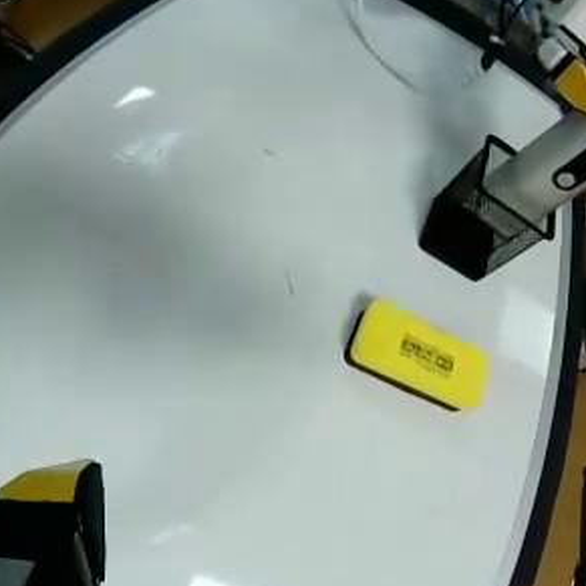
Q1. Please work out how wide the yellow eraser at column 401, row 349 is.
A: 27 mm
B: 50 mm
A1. B: 50 mm

